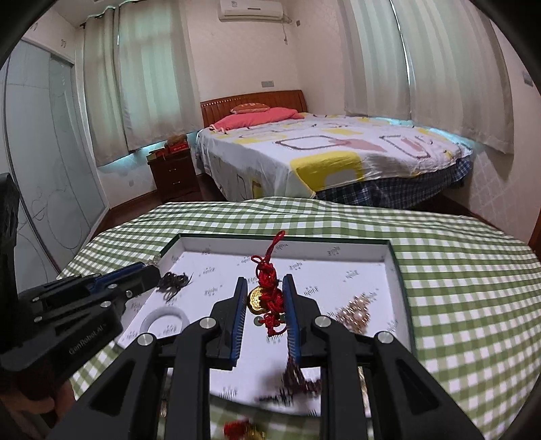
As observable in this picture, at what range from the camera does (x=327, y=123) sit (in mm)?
1283

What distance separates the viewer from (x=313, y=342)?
0.066 metres

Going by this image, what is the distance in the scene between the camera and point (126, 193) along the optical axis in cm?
208.5

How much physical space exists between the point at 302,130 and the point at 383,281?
2.961ft

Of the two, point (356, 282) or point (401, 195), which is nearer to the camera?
point (356, 282)

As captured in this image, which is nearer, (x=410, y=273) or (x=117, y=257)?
(x=410, y=273)

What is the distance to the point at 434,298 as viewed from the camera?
0.585 feet

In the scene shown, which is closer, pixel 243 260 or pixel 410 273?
pixel 410 273

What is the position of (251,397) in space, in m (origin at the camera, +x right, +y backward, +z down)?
(-0.010, -0.139, 0.145)

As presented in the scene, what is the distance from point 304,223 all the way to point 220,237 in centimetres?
13.8

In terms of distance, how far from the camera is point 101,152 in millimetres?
1667

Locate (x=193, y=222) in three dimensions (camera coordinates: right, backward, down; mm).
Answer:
(-147, -418, -20)

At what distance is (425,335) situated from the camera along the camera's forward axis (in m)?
0.147

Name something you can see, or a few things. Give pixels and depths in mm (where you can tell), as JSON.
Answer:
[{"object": "red charm", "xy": [266, 298], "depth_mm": 108}, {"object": "air conditioner", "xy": [252, 8]}, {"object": "wooden headboard", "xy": [288, 99], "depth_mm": 2277}]

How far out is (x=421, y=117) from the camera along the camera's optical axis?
1.021 m

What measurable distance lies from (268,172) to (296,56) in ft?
8.856

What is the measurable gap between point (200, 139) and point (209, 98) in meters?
0.628

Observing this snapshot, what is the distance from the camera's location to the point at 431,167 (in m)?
0.643
